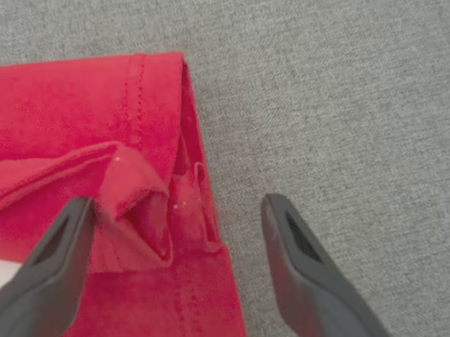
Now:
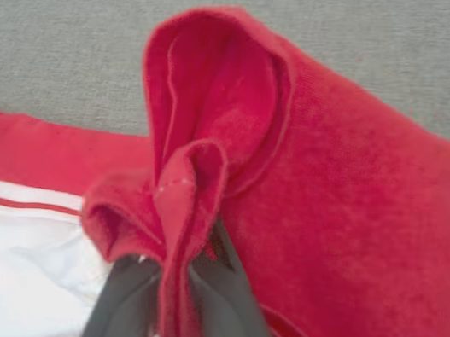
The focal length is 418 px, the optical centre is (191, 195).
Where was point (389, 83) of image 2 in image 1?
out of view
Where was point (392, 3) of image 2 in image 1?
out of view
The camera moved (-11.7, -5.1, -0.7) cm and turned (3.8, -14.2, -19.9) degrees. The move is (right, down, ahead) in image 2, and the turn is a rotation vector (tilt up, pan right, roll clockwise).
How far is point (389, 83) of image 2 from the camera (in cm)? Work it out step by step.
Same point in image 1: out of view, so can't triangulate
Depth by eye: about 20.4 cm
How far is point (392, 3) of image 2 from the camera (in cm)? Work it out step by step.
Same point in image 1: out of view, so can't triangulate
Depth by eye: about 22.7 cm
